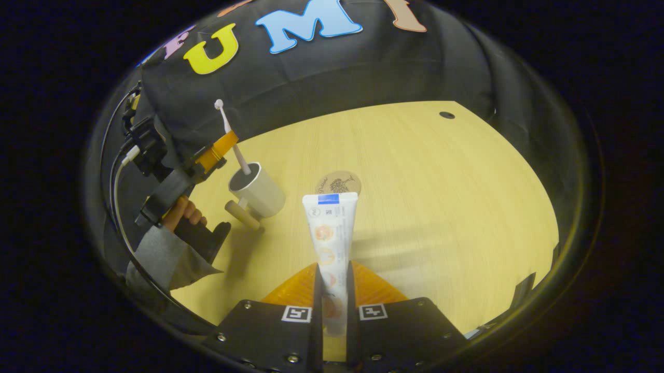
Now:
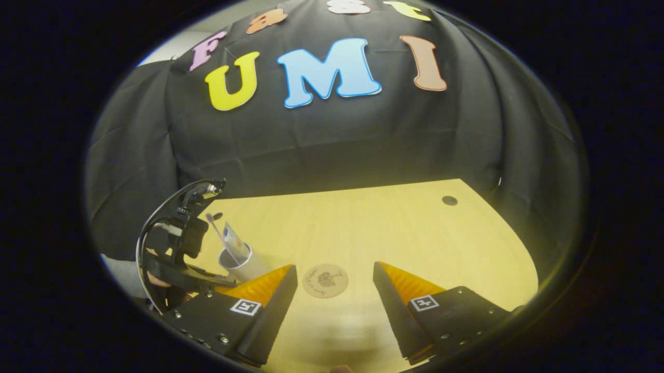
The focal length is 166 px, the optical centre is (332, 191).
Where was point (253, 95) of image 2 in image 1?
[236, 52]
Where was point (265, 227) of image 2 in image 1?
[271, 156]
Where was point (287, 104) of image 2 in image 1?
[273, 51]
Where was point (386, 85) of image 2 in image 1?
[366, 25]
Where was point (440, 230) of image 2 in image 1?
[440, 139]
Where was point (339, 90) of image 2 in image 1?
[322, 32]
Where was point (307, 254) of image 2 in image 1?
[315, 168]
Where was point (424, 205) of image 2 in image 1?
[422, 120]
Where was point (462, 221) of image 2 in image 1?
[461, 134]
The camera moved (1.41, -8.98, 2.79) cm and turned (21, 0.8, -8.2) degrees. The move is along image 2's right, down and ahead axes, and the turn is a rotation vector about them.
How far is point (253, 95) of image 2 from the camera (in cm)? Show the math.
In image 1: (236, 52)
Lens distortion: too large to triangulate
Estimated depth ≈ 52.2 cm
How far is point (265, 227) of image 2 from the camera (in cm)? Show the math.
In image 1: (271, 156)
Lens distortion: too large to triangulate
Estimated depth ≈ 45.3 cm
